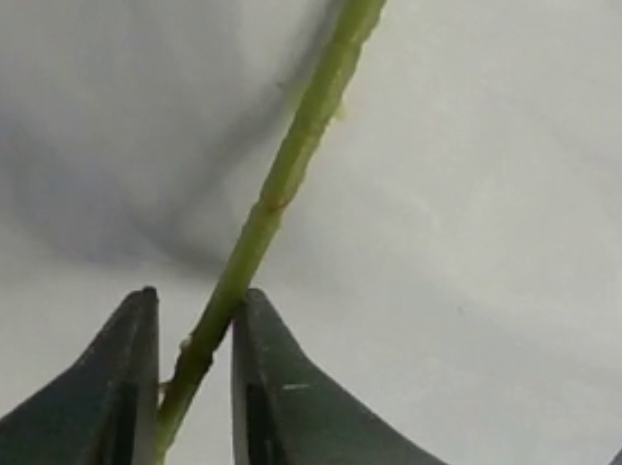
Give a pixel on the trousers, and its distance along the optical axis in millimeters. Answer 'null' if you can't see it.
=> null
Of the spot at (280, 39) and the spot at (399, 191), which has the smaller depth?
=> spot at (280, 39)
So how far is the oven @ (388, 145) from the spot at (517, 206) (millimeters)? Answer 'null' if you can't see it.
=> null
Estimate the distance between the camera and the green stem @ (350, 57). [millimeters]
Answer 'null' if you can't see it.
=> 120
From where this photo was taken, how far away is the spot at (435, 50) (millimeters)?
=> 123
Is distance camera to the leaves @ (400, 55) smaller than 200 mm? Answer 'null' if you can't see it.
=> null
